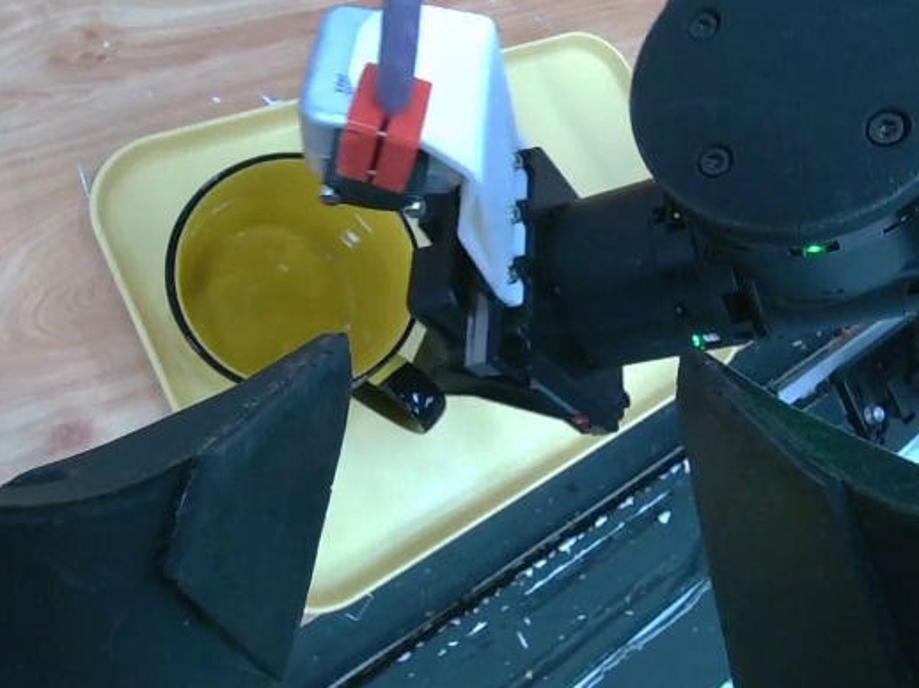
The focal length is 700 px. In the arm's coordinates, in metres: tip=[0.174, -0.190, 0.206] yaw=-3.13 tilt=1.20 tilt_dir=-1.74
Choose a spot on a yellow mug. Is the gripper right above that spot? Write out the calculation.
Yellow mug: at (274, 268)
Spot straight below the gripper: (332, 417)
Error right in the picture ≈ -0.034 m
Error up in the picture ≈ 0.063 m
Picture right, in the arm's axes = (cos(yaw), sin(yaw)) = (cos(-3.13), sin(-3.13)) = (-1.000, -0.012)
Picture up, in the arm's axes = (-sin(yaw), cos(yaw)) = (0.012, -1.000)
Move = error right · picture right + error up · picture up = -0.034 · (-1.000, -0.012) + 0.063 · (0.012, -1.000) = (0.035, -0.063) m
Goal = tip + move = (0.174, -0.190) + (0.035, -0.063) = (0.209, -0.253) m
Distance to move = √(0.035² + (-0.063)²) = 0.072 m
Lined up (within 0.02 m)? 0.072 ≥ 0.02, so no
